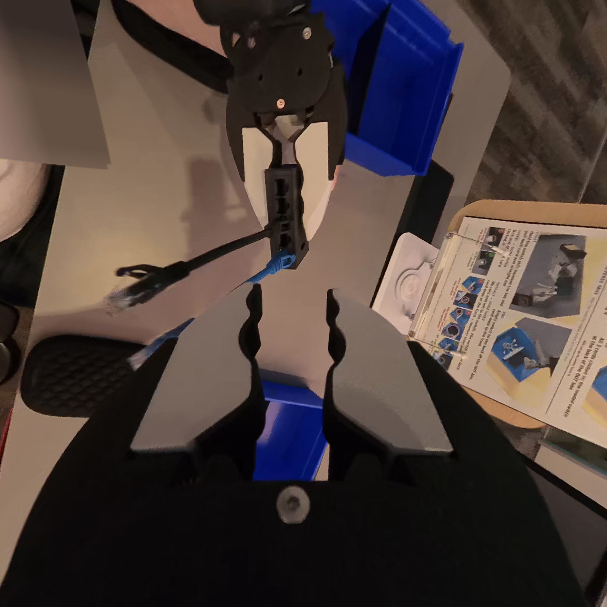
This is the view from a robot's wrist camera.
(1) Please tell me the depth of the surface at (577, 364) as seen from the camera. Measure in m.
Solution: approximately 0.402 m
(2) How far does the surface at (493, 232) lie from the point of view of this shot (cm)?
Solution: approximately 48.7 cm
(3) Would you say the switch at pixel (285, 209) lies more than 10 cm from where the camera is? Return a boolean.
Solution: true
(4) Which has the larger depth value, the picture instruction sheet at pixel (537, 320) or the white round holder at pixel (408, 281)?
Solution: the white round holder
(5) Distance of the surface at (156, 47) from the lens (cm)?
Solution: approximately 37.2 cm
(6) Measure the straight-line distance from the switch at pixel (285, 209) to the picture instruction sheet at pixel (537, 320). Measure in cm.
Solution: approximately 43.4 cm
